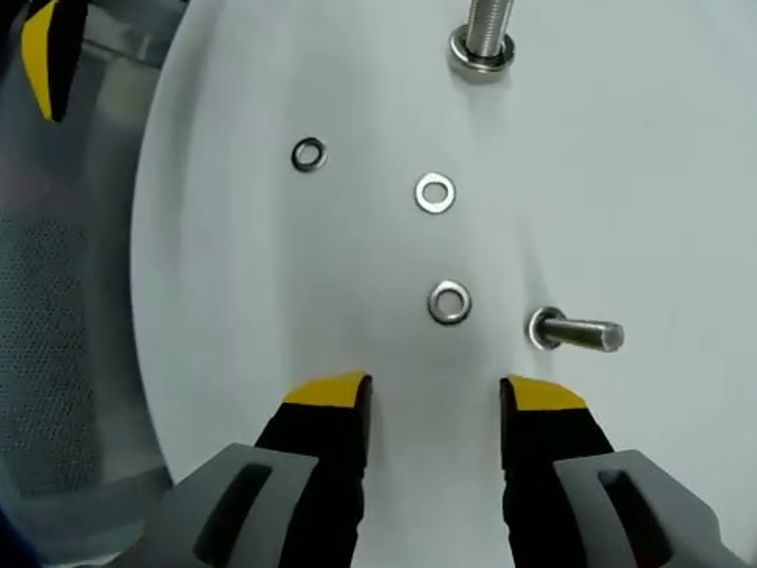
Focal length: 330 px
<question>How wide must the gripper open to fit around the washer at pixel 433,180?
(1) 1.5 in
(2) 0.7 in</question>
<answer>2</answer>
